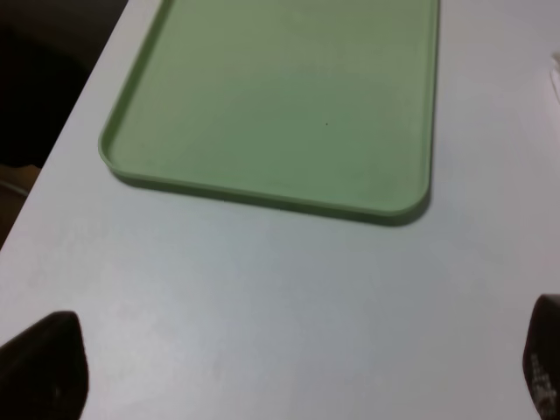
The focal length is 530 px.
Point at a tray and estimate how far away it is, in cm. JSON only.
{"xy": [284, 104], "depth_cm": 41.4}
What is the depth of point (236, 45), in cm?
44.9
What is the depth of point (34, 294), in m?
0.344
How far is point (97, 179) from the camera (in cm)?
38.9
